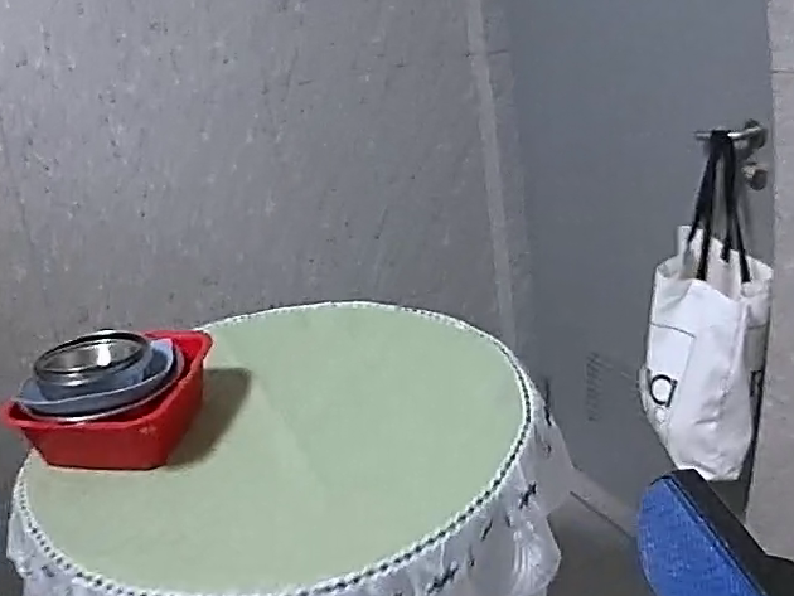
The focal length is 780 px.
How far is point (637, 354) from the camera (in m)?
1.698
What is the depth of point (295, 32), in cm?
174.3
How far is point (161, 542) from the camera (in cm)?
67.7
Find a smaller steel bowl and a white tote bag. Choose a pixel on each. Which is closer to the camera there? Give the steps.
Smaller steel bowl: pixel (93, 358), depth: about 85.5 cm
White tote bag: pixel (710, 295), depth: about 124.1 cm
Depths: 85.5 < 124.1
Closer: smaller steel bowl
